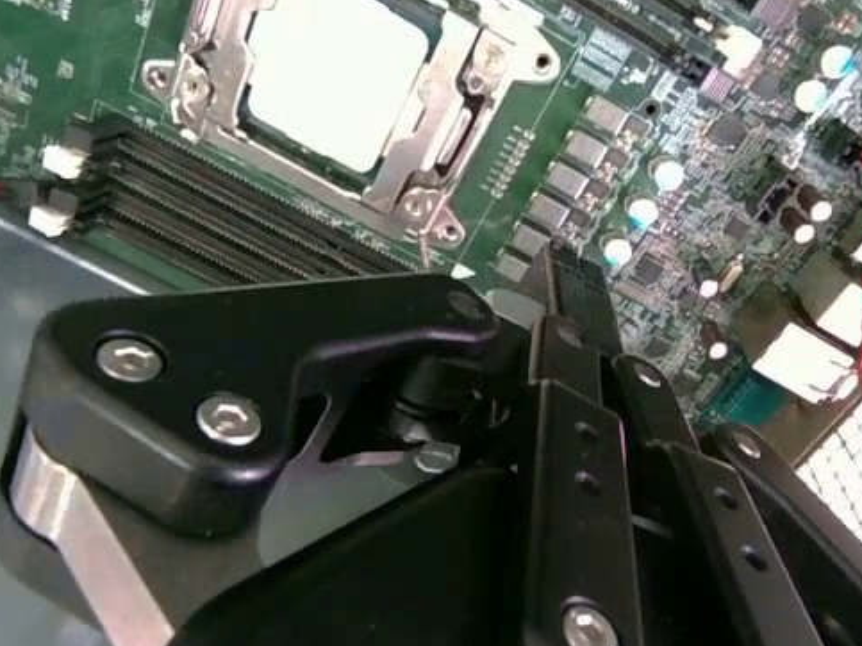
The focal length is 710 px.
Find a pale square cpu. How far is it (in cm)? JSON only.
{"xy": [336, 63], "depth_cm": 18.6}
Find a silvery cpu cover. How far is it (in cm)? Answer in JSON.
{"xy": [468, 84], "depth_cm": 19.1}
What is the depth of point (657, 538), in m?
0.091
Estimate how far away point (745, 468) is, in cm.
11.2
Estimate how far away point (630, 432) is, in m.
0.111
